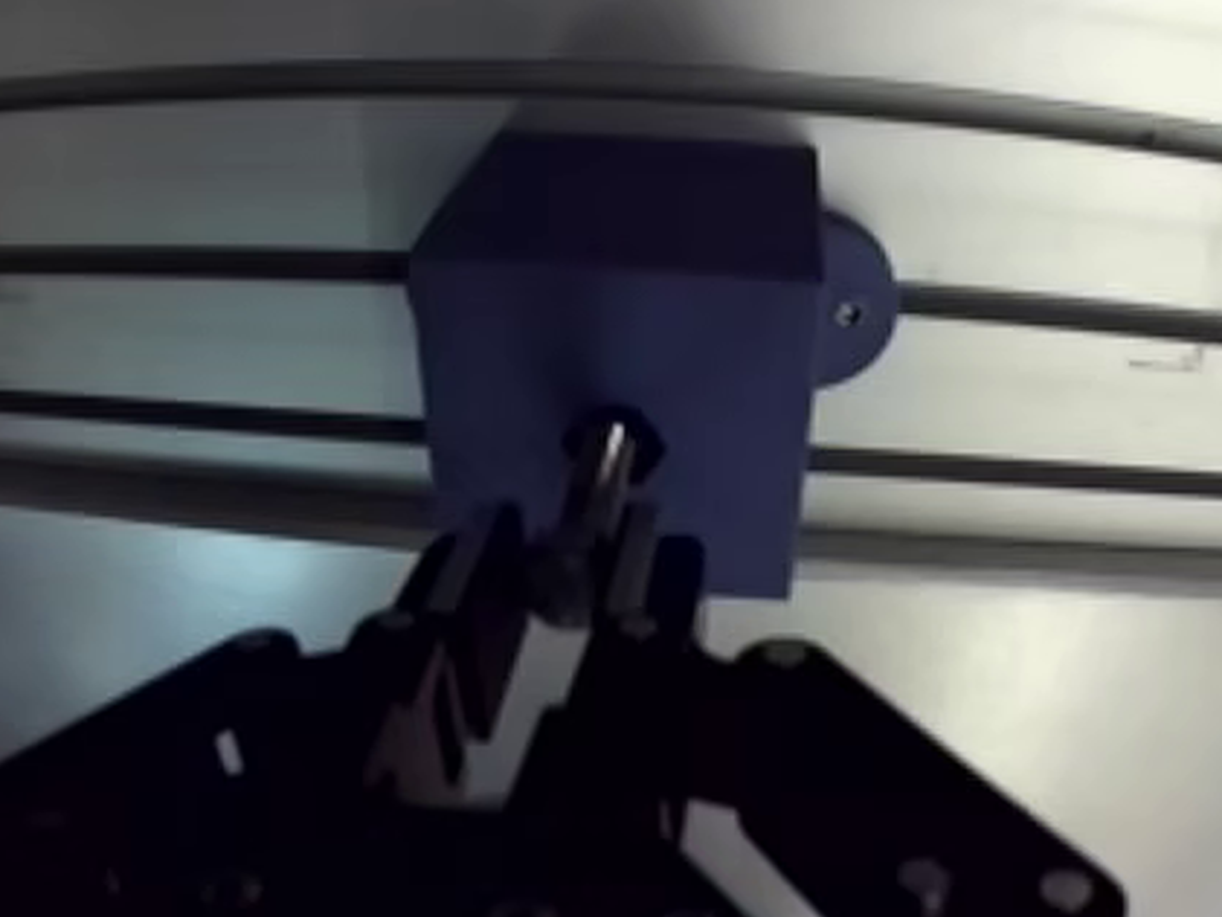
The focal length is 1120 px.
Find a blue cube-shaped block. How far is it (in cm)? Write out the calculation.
Pixel: (613, 268)
Opposite edges: (422, 348), (813, 374)
Apparent size = √((813 − 422)² + (374 − 348)²) = 392 px
Real size ≈ 7.2 cm
Distance from the camera = focal length × real size ÷ apparent size = 1120 × 7.2 ÷ 392 = 20.6 cm
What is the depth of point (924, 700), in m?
0.339
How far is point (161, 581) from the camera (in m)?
0.315
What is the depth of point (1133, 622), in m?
0.318
